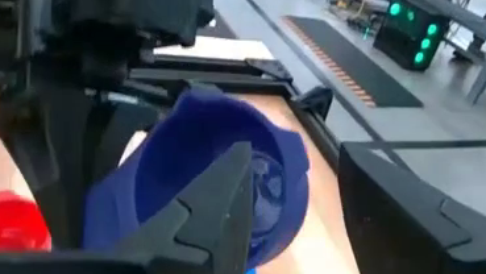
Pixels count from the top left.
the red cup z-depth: 305 mm
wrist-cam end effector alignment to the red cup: 198 mm to the left; 141 mm down
